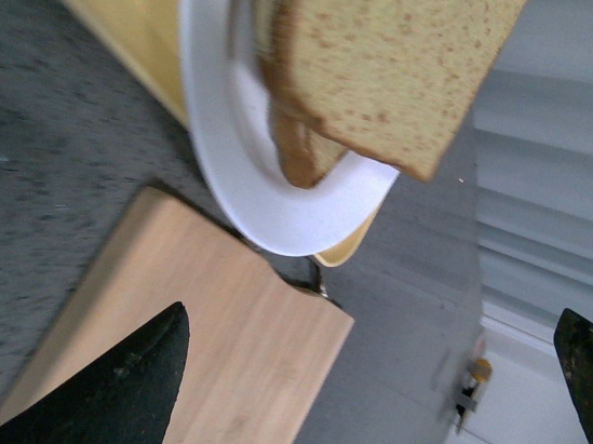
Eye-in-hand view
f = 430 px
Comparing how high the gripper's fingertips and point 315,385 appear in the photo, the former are higher.
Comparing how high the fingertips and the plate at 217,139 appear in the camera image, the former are lower.
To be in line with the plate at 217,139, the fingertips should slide 5 cm left.
